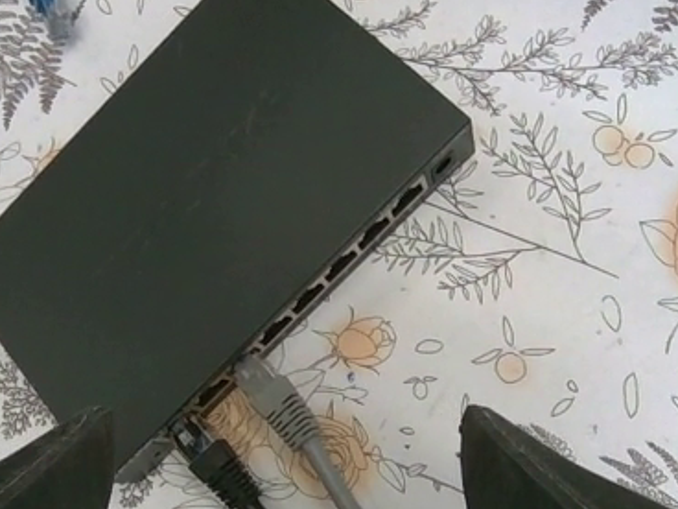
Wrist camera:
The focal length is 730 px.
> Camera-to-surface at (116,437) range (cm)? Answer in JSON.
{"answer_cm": 21.9}
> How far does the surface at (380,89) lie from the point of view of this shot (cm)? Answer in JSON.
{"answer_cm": 22.8}
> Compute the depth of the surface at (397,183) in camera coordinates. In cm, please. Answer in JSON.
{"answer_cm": 21.9}
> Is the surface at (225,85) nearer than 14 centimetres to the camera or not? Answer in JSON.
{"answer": false}
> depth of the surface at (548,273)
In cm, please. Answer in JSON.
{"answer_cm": 22.7}
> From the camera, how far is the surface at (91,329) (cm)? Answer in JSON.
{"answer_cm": 23.0}
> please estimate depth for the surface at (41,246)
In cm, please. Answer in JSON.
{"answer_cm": 24.2}
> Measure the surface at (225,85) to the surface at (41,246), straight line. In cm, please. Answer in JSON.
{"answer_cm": 8.2}
